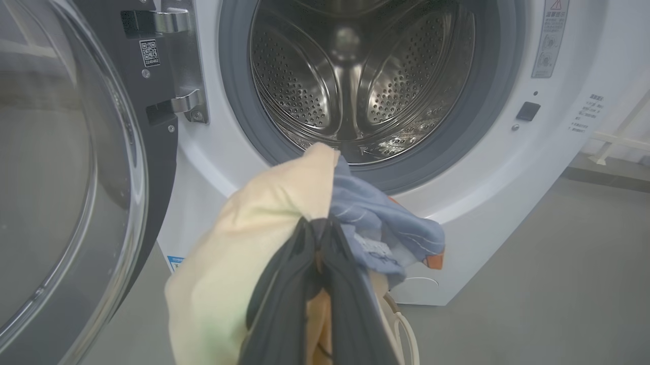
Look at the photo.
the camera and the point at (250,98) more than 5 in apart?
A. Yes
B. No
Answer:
A
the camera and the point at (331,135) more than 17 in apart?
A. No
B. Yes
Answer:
B
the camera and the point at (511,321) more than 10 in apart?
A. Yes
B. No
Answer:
A
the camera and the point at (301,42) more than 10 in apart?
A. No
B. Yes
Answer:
B
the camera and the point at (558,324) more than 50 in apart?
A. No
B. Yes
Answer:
A
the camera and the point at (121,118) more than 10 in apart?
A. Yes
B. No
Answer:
B
